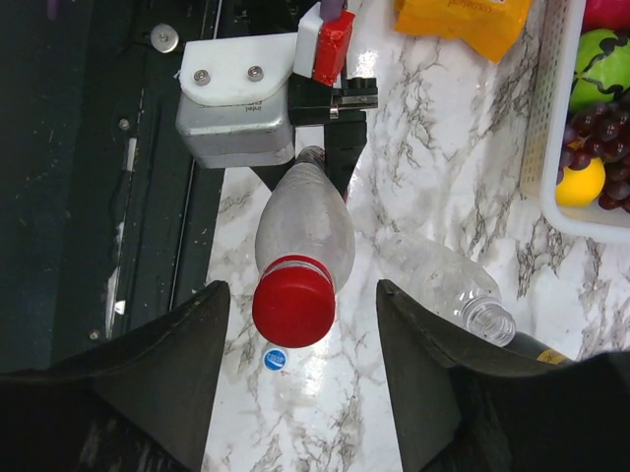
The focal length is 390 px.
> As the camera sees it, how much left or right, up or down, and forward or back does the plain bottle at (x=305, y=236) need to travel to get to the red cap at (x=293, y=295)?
left 0.003 m, down 0.022 m and back 0.040 m
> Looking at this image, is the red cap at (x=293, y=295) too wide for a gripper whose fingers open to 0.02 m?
yes
